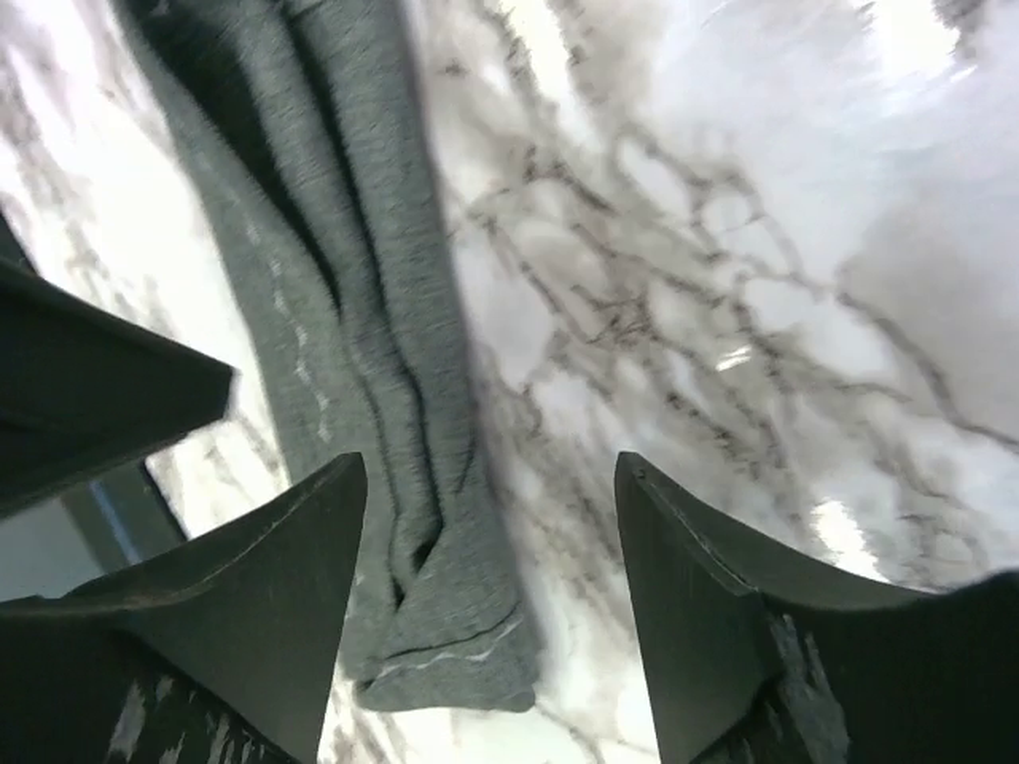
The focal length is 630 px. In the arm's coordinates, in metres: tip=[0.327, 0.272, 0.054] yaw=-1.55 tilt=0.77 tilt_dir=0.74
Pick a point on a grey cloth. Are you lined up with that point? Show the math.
Grey cloth: at (288, 96)
Spot straight below the gripper: (563, 417)
Error right in the picture: about -0.075 m
Error up in the picture: about 0.089 m
Picture right, in the arm's axes = (cos(yaw), sin(yaw)) = (cos(-1.55), sin(-1.55)) = (0.021, -1.000)
Picture up, in the arm's axes = (-sin(yaw), cos(yaw)) = (1.000, 0.021)
Move = error right * picture right + error up * picture up = -0.075 * (0.021, -1.000) + 0.089 * (1.000, 0.021) = (0.087, 0.077) m
New position = tip + move = (0.327, 0.272) + (0.087, 0.077) = (0.414, 0.349) m
Distance to move = sqrt(0.087^2 + 0.077^2) = 0.116 m
Lined up (within 0.02 m)? 0.116 >= 0.02, so no
